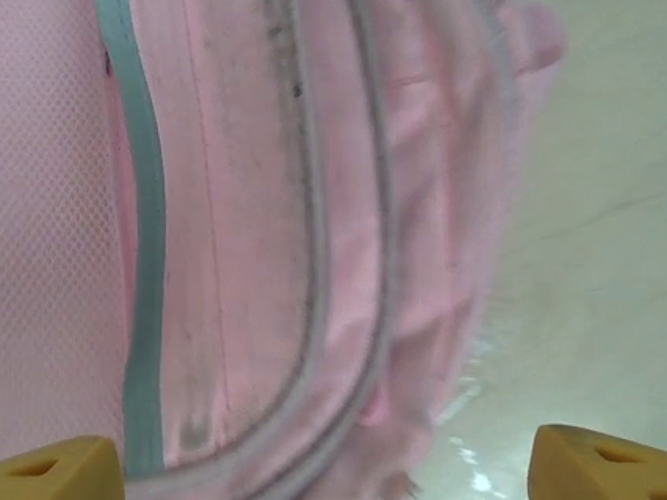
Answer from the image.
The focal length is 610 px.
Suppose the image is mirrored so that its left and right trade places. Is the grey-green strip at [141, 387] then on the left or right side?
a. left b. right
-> b
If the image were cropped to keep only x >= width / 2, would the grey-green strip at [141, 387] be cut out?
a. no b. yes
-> b
